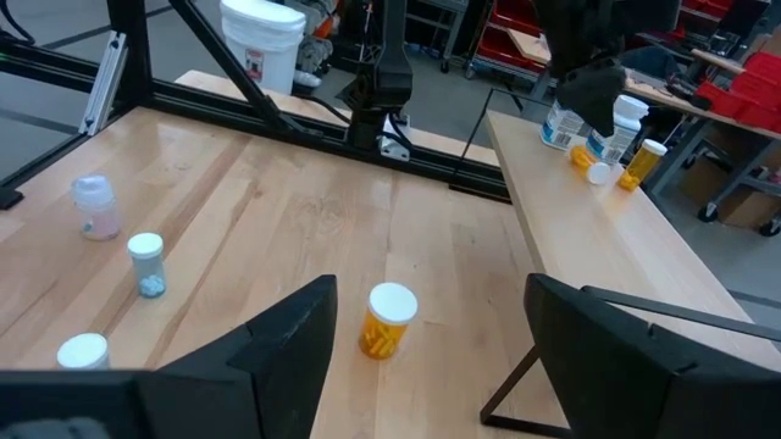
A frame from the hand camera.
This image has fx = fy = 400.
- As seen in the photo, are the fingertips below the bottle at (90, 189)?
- Yes.
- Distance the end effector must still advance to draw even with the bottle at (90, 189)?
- Around 26.5 cm.
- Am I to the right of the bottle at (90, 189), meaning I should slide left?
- Yes.
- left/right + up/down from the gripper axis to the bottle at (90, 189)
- Left by 30.0 cm, then down by 4.7 cm.
